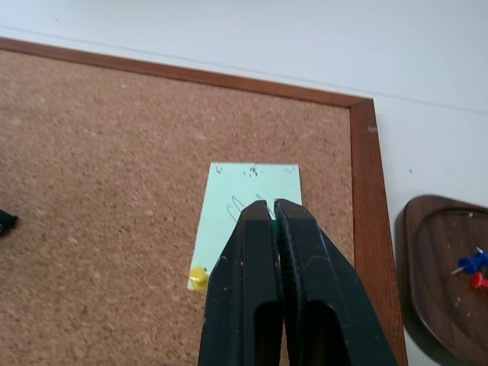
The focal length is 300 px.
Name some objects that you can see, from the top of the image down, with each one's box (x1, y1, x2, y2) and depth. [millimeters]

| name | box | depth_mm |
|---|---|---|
| cork board | [0, 51, 354, 365] | 168 |
| light green paper note | [191, 162, 302, 274] | 165 |
| dark wooden tray | [403, 196, 488, 365] | 156 |
| blue pushpin | [451, 247, 488, 275] | 139 |
| yellow pushpin | [189, 266, 209, 292] | 124 |
| red pushpin | [471, 272, 488, 288] | 134 |

